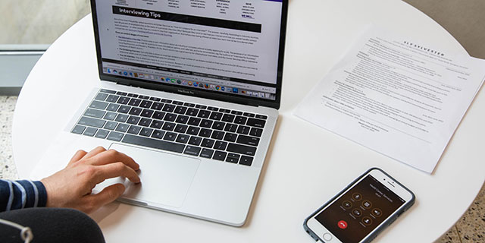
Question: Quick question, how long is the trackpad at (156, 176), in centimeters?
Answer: 13cm

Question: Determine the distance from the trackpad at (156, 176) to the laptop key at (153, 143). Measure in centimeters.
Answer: 6cm

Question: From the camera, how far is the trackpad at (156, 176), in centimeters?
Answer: 90cm

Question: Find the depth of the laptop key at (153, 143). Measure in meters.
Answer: 0.94m

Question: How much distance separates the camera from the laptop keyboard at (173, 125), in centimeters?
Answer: 97cm

